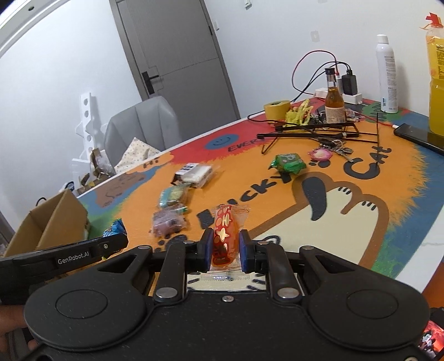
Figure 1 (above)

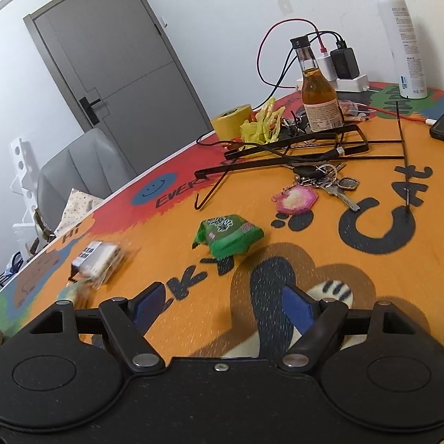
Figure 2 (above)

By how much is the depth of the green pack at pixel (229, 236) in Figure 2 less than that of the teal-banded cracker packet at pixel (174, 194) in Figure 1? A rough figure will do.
151 mm

